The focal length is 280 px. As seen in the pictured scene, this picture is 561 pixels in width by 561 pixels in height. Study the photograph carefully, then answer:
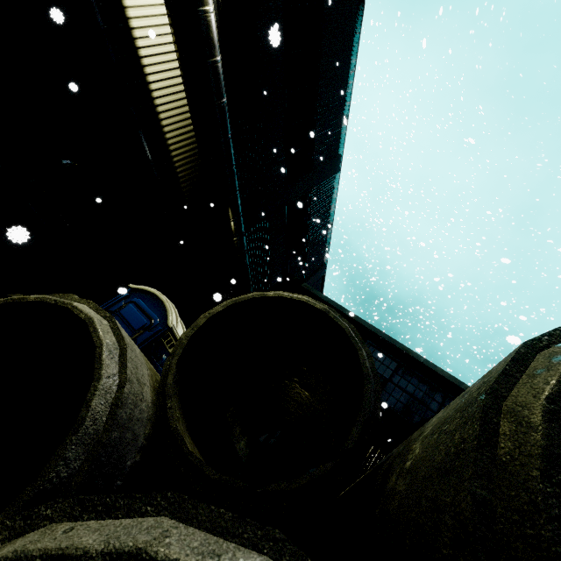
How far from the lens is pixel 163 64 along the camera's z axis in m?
6.92

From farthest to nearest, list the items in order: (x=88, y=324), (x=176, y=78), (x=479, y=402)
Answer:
(x=176, y=78) → (x=88, y=324) → (x=479, y=402)

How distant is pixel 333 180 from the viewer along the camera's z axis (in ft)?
52.2

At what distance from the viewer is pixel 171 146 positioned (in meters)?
8.07

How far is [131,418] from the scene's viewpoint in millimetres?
2021

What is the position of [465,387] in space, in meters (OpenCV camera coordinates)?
(5.23, 3.04, 7.95)

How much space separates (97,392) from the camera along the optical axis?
6.02 ft

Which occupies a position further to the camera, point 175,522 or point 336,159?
point 336,159

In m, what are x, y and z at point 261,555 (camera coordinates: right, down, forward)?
(-0.05, 0.72, 0.74)

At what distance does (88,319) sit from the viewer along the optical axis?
222 centimetres

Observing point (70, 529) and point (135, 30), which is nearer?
point (70, 529)

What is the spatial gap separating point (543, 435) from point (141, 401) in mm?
2350

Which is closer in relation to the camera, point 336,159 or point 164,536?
point 164,536

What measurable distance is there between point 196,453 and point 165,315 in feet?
11.3

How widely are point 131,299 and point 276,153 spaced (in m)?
8.48

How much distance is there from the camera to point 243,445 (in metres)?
6.25

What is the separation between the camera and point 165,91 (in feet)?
23.8

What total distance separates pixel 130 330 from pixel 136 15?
22.2 feet

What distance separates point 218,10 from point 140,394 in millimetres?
9378

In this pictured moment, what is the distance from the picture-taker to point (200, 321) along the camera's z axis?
298cm

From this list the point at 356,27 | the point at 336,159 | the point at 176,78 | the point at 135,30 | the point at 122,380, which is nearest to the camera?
the point at 122,380

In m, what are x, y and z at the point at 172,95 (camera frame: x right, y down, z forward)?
(-2.86, -4.90, 7.41)

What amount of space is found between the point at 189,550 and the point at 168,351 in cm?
527
